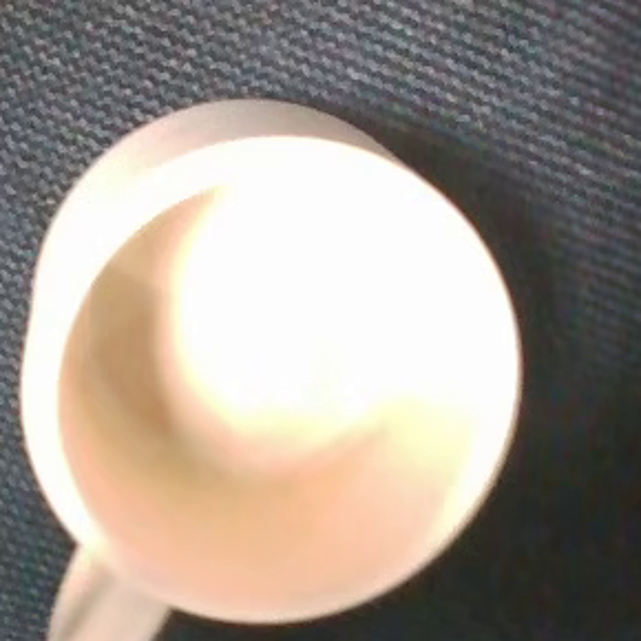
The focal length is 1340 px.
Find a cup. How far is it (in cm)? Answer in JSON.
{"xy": [272, 363], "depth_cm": 17.7}
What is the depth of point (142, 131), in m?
0.163
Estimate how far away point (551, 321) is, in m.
0.182
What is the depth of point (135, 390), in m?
0.172
